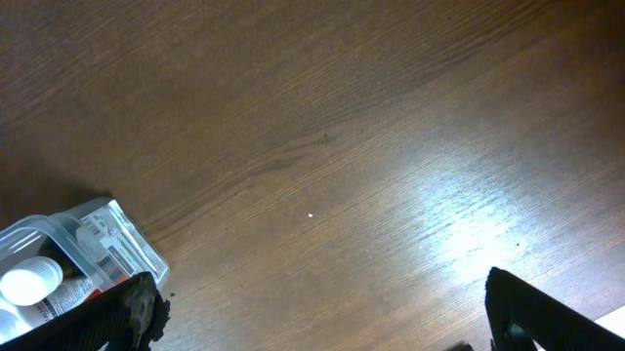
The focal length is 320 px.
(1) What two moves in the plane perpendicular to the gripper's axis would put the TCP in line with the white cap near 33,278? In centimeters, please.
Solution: left 19.5 cm, down 8.7 cm
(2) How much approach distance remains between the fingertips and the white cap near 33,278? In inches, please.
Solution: 3.8 in
